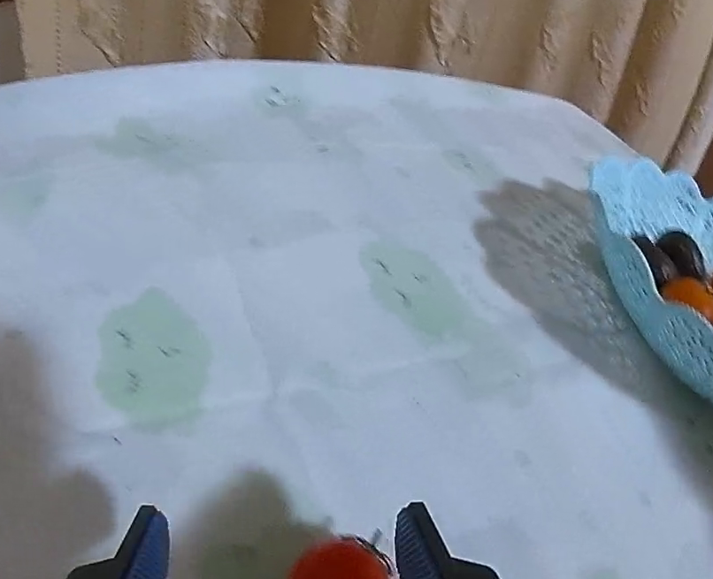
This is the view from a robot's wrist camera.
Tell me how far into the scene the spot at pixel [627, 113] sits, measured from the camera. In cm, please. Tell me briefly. Around 88.8cm.
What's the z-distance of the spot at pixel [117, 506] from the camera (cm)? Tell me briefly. Around 14.4cm.
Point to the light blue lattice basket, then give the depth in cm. [624, 218], 32.0cm
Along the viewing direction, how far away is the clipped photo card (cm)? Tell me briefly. I can't answer that: there isn't a clipped photo card in the photo.
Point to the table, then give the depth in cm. [198, 192], 28.4cm
